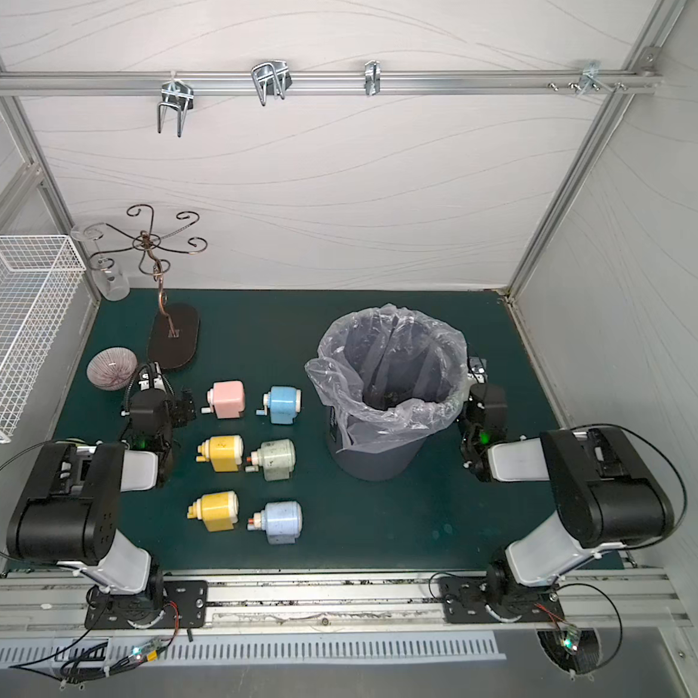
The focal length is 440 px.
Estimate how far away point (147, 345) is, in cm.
109.6
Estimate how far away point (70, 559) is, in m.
0.454
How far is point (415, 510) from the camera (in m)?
0.869
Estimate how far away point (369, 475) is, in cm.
89.0
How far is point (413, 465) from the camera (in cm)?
89.3
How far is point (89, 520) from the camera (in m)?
0.454
